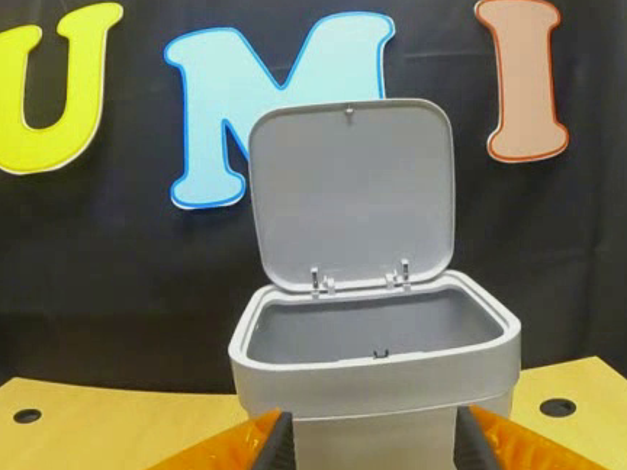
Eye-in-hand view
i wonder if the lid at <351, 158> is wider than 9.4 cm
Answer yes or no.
yes

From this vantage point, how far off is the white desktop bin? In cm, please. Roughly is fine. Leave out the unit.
46

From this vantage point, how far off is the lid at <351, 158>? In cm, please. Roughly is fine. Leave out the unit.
42

